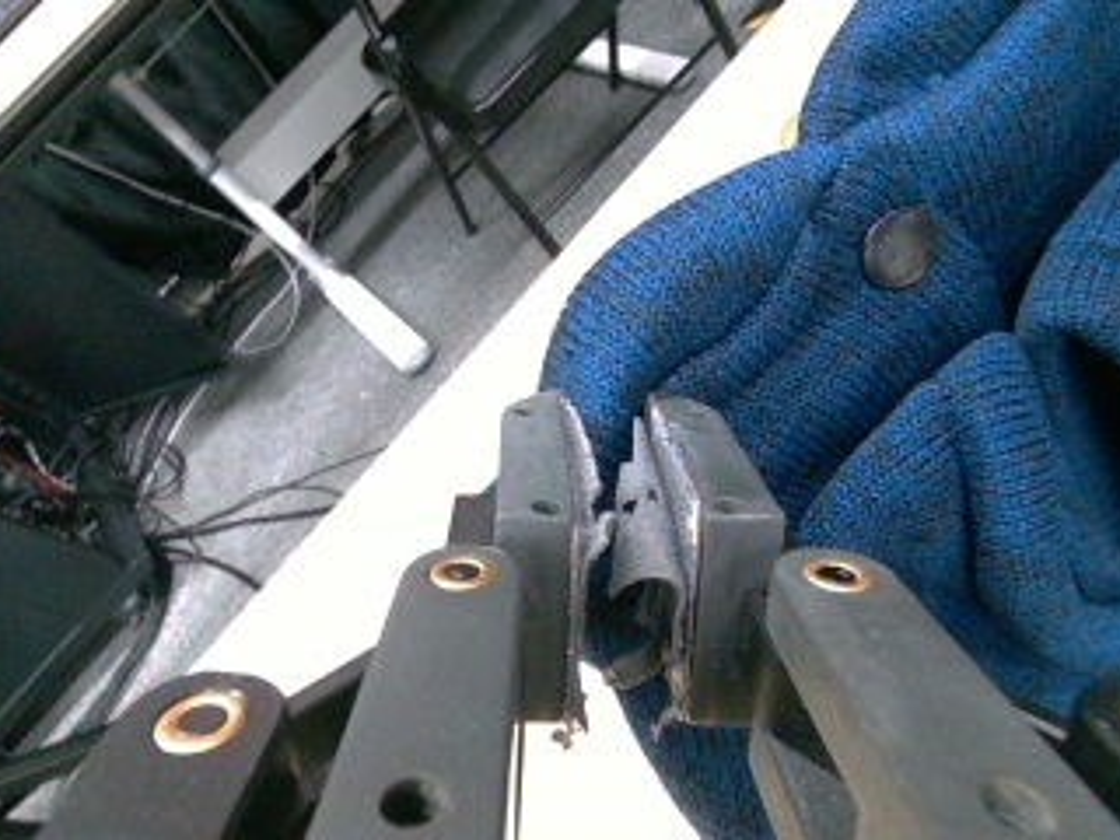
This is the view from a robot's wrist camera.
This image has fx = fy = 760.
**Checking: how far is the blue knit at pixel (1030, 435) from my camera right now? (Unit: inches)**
4.2 in

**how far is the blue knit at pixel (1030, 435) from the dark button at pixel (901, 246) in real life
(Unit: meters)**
0.032 m

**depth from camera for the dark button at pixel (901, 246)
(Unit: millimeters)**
112 mm

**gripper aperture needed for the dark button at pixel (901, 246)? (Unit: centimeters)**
1.1 cm

